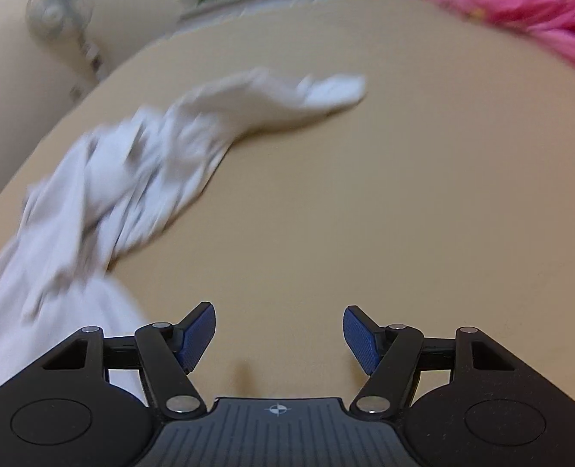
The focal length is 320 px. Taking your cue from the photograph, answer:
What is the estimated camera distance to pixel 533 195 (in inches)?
9.43

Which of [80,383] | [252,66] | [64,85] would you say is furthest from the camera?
[64,85]

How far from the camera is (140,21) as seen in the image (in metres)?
1.522

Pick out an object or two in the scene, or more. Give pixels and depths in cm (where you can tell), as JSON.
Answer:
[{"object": "garment", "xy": [144, 161]}, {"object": "standing fan", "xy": [60, 10], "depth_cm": 111.3}]

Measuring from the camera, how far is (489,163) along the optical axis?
0.280m

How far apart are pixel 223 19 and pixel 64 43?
1141mm

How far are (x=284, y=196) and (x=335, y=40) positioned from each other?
1.682ft

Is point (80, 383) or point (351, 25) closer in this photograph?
point (80, 383)

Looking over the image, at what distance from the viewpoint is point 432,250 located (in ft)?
0.757

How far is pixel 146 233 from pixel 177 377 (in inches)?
10.57

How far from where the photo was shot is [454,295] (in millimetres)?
203

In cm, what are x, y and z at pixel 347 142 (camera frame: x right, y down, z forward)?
(6.7, -10.2, 34.6)

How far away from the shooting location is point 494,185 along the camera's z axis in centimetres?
25.9

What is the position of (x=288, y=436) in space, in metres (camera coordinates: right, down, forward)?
(0.000, 0.036, 0.049)

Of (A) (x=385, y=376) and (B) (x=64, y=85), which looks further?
(B) (x=64, y=85)

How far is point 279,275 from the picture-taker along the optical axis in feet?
0.812

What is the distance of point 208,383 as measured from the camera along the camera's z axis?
19.7 cm

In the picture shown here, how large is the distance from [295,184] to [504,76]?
435mm
